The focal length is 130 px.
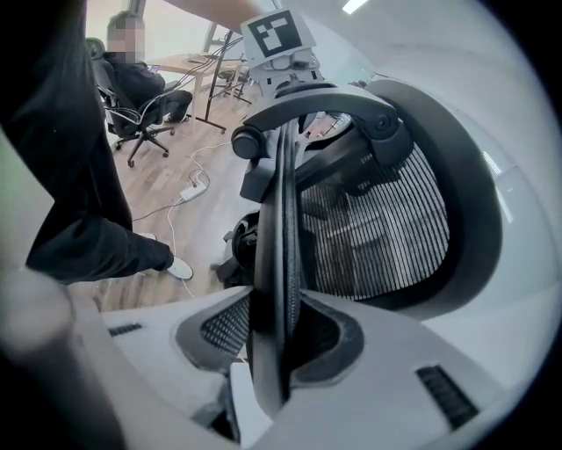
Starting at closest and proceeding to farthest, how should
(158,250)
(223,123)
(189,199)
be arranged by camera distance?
(158,250) < (189,199) < (223,123)

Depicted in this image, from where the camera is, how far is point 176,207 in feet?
3.029

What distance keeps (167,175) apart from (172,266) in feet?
2.678

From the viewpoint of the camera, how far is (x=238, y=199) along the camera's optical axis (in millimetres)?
1248

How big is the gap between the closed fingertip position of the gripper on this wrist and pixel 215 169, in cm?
143.8

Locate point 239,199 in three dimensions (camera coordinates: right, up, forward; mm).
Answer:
(-395, 245, 1256)

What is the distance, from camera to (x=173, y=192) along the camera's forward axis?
0.941 m

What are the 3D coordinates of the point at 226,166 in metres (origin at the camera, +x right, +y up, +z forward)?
(-0.569, 0.623, 1.312)

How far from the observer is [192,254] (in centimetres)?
87.7

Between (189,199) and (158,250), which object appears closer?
(158,250)

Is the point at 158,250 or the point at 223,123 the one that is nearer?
the point at 158,250

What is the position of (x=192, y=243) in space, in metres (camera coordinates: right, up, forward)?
(-0.665, -0.154, 0.902)

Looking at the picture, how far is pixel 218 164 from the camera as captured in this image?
1.262 metres

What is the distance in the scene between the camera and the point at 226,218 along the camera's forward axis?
1.125 metres

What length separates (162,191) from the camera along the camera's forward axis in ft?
2.938

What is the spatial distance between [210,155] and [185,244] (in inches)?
38.88

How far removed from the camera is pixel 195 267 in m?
0.854

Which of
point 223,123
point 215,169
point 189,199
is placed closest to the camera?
point 189,199

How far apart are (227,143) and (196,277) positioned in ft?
4.933

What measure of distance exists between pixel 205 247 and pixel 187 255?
0.146m

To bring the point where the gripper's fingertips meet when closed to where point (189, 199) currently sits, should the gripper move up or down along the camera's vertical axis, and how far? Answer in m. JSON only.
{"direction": "up", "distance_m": 0.259}

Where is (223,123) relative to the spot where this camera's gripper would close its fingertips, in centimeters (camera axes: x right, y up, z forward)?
(-78.1, 146.9, 140.7)

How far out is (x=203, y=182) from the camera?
1117 millimetres

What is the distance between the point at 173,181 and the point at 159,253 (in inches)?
28.38

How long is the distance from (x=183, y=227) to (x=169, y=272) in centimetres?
36.1
